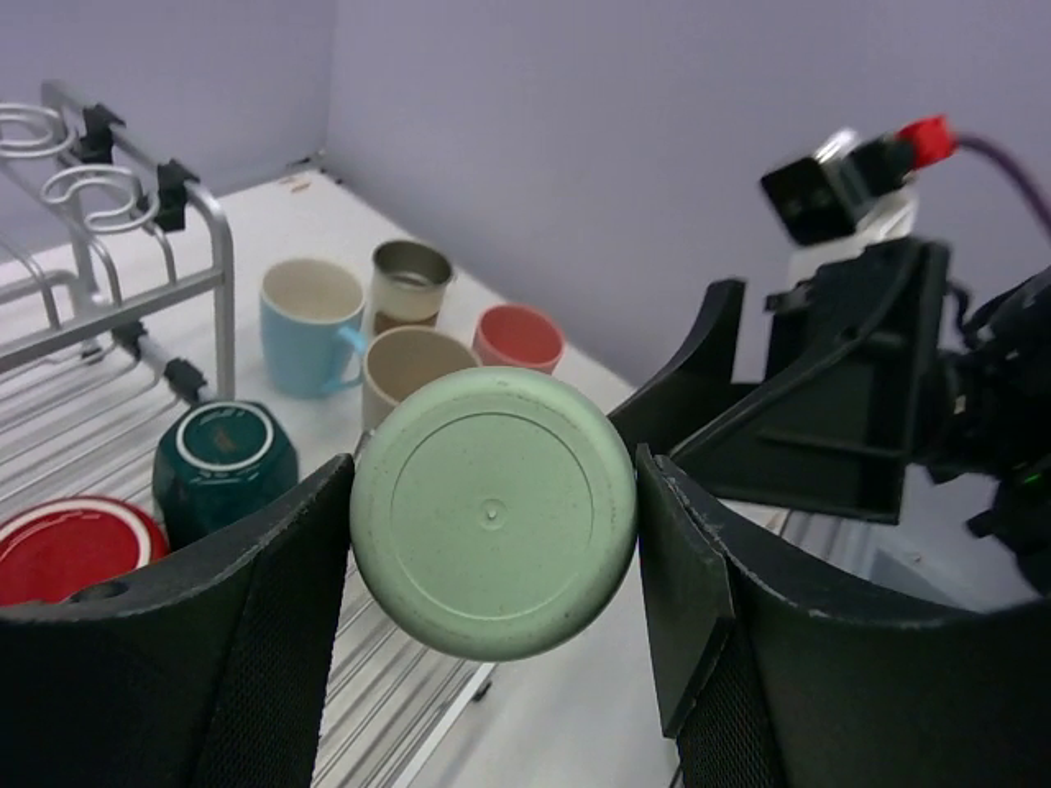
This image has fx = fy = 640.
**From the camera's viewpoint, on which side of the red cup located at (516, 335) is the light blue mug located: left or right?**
left

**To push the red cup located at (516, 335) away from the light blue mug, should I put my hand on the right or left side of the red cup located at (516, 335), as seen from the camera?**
left

